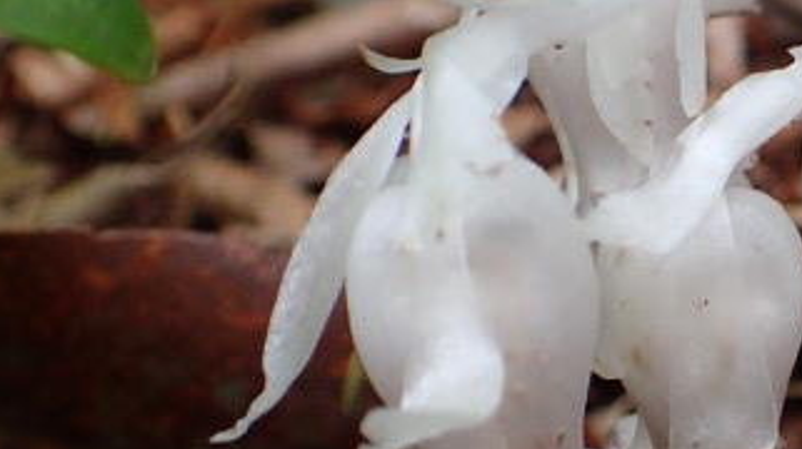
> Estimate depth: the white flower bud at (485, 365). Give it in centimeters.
9 cm
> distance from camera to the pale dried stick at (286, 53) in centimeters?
15 cm
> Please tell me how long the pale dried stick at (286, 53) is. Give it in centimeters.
2 cm
